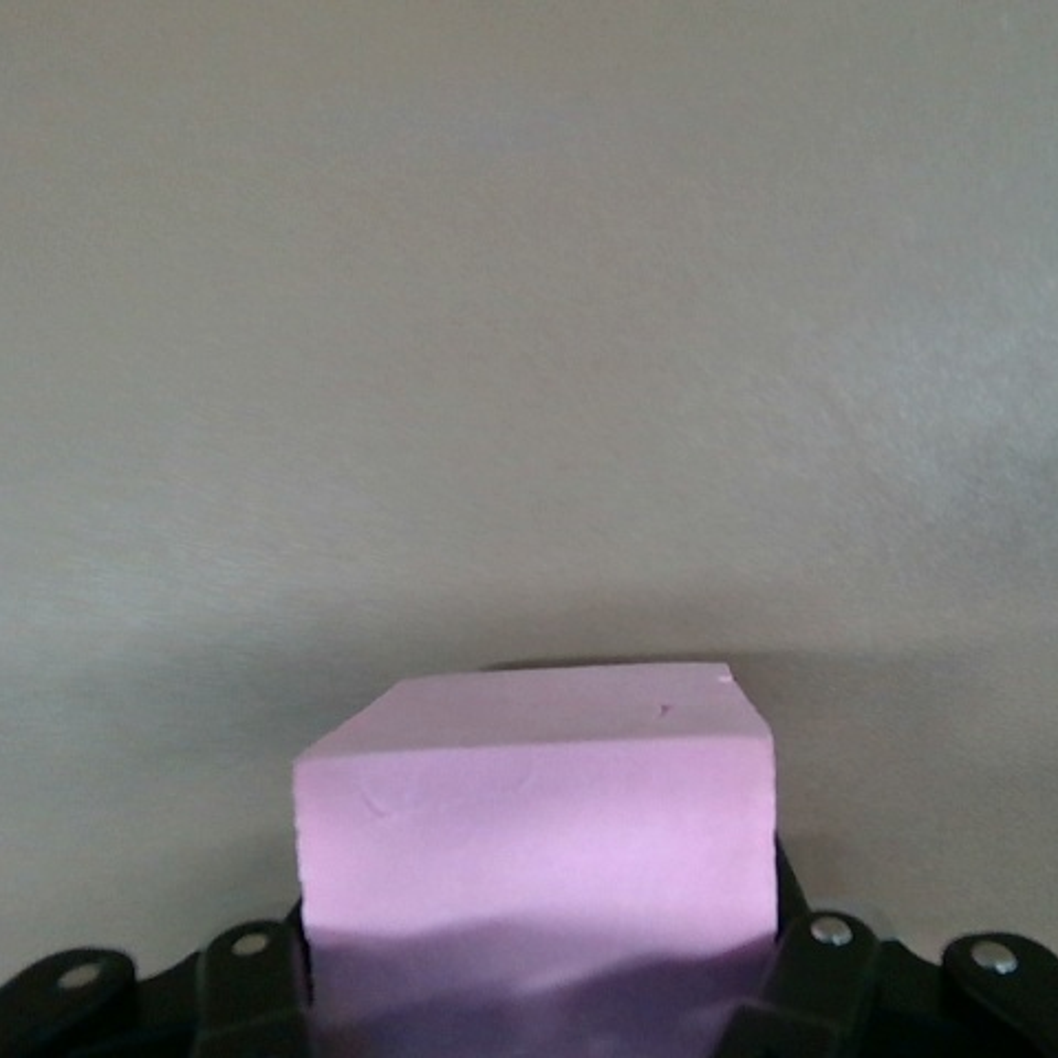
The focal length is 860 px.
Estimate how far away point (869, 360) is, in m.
0.178
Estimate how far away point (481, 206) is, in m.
0.186
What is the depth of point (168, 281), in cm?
19.2
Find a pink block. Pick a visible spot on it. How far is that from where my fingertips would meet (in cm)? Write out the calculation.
Where the fingertips would meet: at (566, 843), depth ~ 16.4 cm
Pink block: at (536, 849), depth ~ 10.9 cm
Forward = object depth - fingertip depth = 10.9 - 16.4 = -5.5 cm
Right of the fingertips ~ 0.0 cm
Down from the fingertips ~ -1.9 cm
Total distance = sqrt(forward**2 + right**2 + down**2) = sqrt((-5.5)**2 + 0.0**2 + (-1.9)**2) = 5.8 cm
